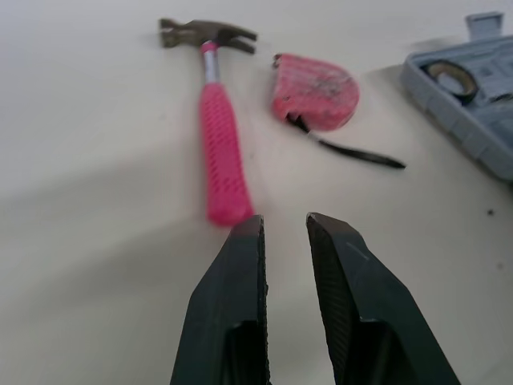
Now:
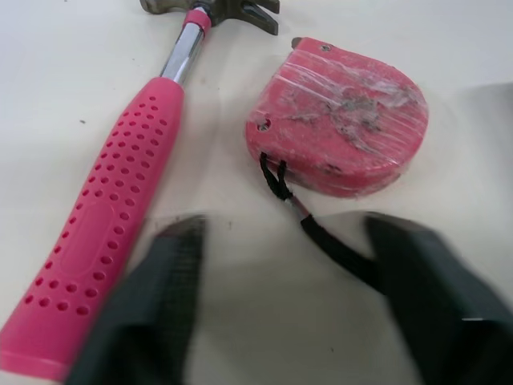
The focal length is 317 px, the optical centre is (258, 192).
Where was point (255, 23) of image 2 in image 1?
[240, 48]
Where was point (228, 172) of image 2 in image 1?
[267, 129]
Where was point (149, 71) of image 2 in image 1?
[186, 83]
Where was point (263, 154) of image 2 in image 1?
[288, 113]
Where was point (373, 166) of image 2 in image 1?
[343, 109]
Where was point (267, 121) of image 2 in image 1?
[287, 96]
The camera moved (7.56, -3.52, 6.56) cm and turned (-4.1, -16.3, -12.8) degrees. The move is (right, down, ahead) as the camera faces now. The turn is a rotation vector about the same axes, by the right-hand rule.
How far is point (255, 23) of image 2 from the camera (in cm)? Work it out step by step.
In image 1: (240, 48)
Lens distortion: small
With the camera's turn undone = (240, 48) rotated by (4.1, 16.3, 12.8) degrees = (370, 23)
Shift in x = 370 − 255 = 115 px
Pixels from centre = 370 − 258 = 112 px
Depth = (focal length × move right − pixels from centre × move ahead) ÷ shift = (317 × 7.56 − 112 × 6.56) ÷ 115 = (2396.52 − 734.72) ÷ 115 = 1661.8 ÷ 115 = 14.5 cm
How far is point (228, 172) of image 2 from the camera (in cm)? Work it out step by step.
In image 1: (267, 129)
Lens distortion: small
With the camera's turn undone = (267, 129) rotated by (4.1, 16.3, 12.8) degrees = (379, 115)
Shift in x = 379 − 228 = 151 px
Pixels from centre = 379 − 258 = 121 px
Depth = (focal length × move right − pixels from centre × move ahead) ÷ shift = (317 × 7.56 − 121 × 6.56) ÷ 151 = (2396.52 − 793.76) ÷ 151 = 1602.76 ÷ 151 = 10.6 cm
